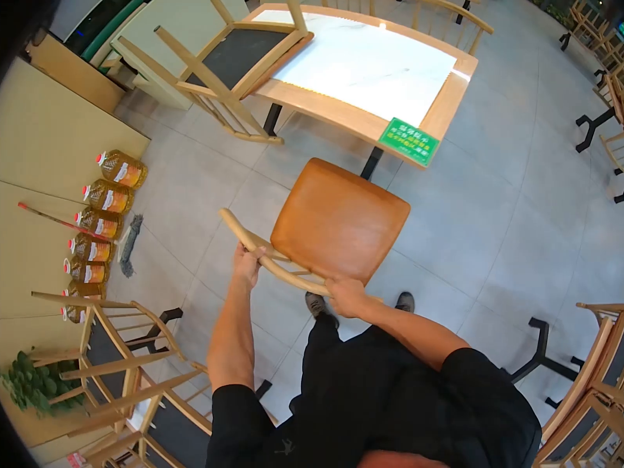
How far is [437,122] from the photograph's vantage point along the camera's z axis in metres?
0.574

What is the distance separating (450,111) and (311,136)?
1002 millimetres

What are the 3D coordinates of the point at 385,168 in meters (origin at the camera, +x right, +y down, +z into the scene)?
(0.412, -0.381, 1.296)

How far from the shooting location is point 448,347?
13.14 inches

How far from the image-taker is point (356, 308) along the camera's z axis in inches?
18.10

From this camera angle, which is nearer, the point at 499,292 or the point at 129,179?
the point at 499,292

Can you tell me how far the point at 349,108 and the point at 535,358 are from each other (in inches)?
64.69

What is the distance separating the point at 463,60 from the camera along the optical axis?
58.2cm

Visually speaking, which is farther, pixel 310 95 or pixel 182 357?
pixel 182 357

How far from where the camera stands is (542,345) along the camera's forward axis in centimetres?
81.5

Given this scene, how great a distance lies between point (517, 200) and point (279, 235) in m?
1.423

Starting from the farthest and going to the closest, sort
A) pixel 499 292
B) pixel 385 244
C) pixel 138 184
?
pixel 138 184 > pixel 499 292 > pixel 385 244

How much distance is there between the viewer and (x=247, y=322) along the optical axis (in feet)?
1.460

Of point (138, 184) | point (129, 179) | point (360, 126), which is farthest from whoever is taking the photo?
point (138, 184)

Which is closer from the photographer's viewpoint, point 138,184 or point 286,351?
point 286,351

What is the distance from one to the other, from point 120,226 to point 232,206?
1.240 metres

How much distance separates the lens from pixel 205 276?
1472 millimetres

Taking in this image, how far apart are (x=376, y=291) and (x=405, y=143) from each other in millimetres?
861

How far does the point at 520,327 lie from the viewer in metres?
1.015

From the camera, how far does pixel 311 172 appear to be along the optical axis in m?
0.931

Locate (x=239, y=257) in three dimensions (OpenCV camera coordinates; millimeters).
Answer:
(-170, 52, 542)

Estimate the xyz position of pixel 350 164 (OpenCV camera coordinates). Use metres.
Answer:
(0.226, -0.422, 1.413)

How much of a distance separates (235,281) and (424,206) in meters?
1.124
